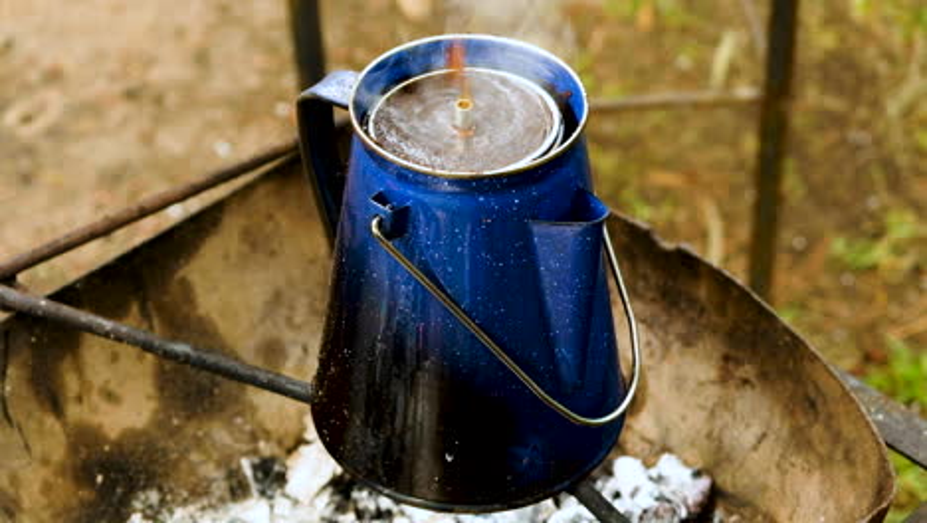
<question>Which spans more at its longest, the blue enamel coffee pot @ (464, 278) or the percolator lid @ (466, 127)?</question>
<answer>the blue enamel coffee pot</answer>
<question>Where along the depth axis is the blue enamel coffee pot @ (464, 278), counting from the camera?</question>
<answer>roughly 89.1 centimetres</answer>
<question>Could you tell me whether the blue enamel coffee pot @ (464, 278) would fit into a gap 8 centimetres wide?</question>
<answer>no</answer>
